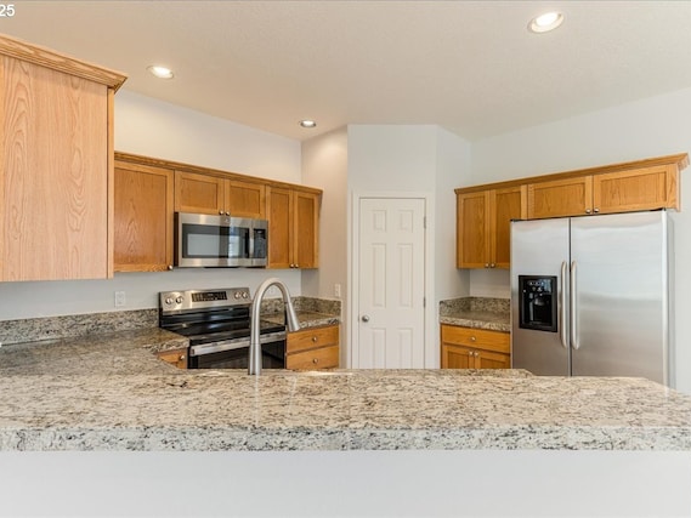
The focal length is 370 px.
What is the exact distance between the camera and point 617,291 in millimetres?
2500

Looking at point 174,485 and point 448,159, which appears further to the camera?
point 448,159

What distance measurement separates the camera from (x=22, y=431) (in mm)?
610

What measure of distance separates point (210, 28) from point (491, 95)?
6.75 feet

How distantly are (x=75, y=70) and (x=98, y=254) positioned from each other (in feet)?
2.65

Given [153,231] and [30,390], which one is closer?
[30,390]

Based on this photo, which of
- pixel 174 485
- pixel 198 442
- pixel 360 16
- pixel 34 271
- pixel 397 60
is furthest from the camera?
pixel 397 60

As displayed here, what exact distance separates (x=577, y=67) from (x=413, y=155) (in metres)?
1.42

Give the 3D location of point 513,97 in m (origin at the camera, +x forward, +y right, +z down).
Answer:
(2.92, 1.33, -1.28)

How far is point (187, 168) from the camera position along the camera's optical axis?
114 inches

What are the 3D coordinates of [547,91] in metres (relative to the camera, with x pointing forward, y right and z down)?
(2.81, 1.54, -1.28)

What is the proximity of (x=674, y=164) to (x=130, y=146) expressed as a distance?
4.00 metres

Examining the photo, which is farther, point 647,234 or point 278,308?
point 278,308

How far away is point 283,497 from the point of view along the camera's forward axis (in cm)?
75

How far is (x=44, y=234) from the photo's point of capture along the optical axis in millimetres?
1587

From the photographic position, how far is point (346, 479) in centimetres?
75

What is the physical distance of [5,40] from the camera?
4.79ft

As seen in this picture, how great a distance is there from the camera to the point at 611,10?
1881 millimetres

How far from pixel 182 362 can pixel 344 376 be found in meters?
1.95

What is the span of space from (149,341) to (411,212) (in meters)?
2.39

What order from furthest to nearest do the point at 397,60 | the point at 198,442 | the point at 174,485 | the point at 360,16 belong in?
the point at 397,60
the point at 360,16
the point at 174,485
the point at 198,442

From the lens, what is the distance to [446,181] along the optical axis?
3.68 metres

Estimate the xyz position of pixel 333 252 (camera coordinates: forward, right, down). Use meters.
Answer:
(3.65, -0.12, -0.06)
